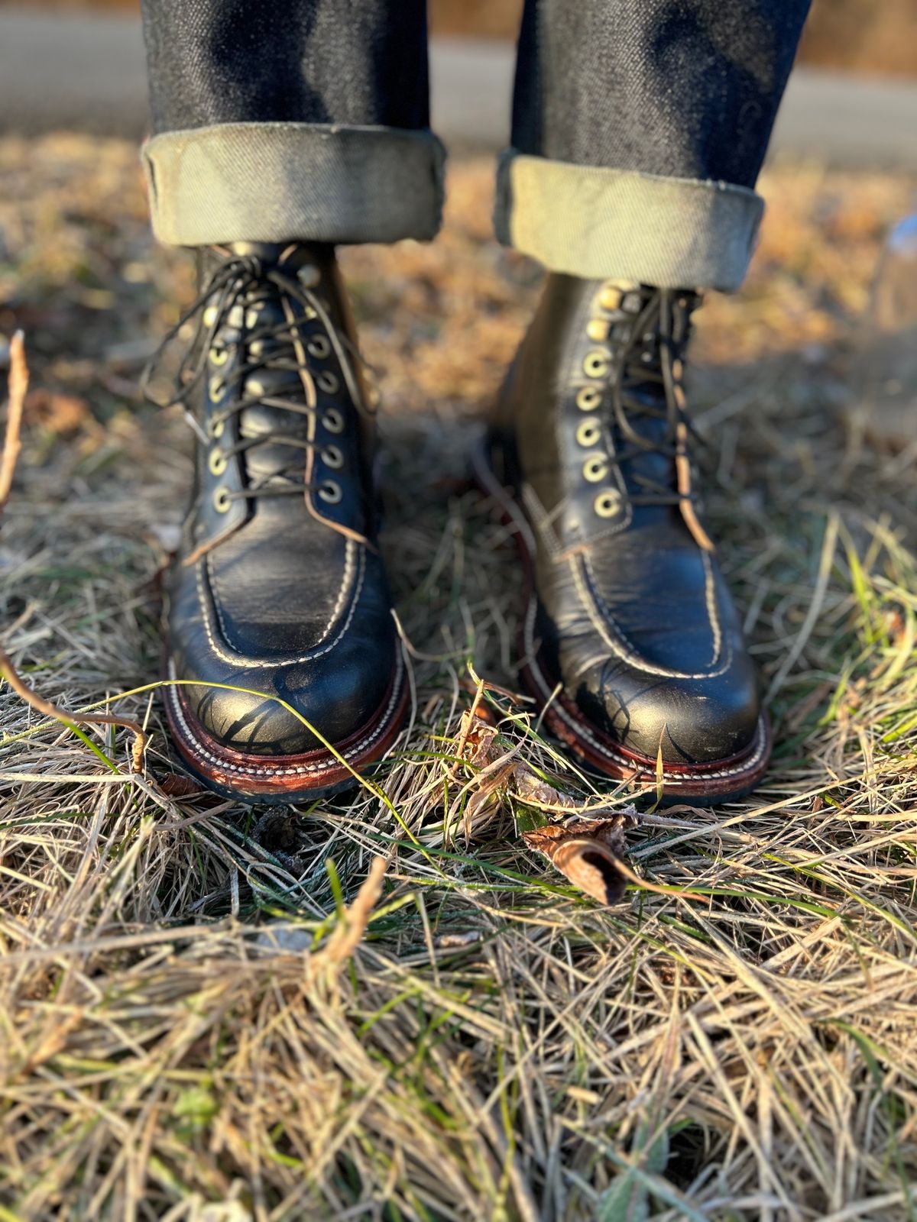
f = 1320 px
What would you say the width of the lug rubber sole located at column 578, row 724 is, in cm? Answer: 10.2
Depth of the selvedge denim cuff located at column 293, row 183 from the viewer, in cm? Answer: 63.6
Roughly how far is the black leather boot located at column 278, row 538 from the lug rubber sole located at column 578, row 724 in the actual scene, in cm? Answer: 17.4
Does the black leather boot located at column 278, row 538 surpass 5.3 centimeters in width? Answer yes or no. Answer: yes
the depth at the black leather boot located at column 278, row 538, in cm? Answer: 65.3
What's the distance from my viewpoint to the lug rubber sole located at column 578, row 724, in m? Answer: 0.643
